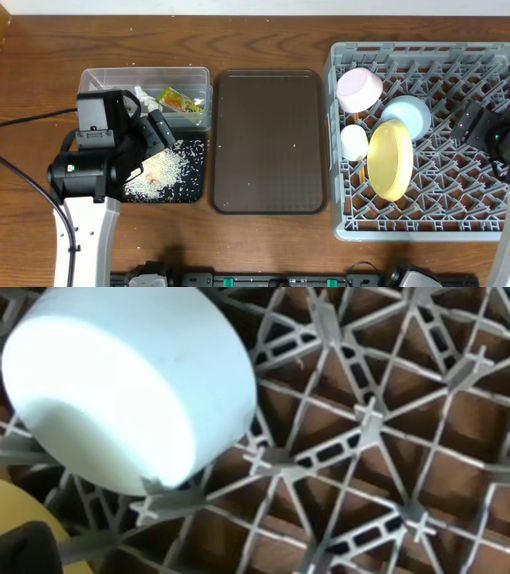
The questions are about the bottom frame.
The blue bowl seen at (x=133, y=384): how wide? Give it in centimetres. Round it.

The blue bowl seen at (x=133, y=384) is approximately 10 cm in width.

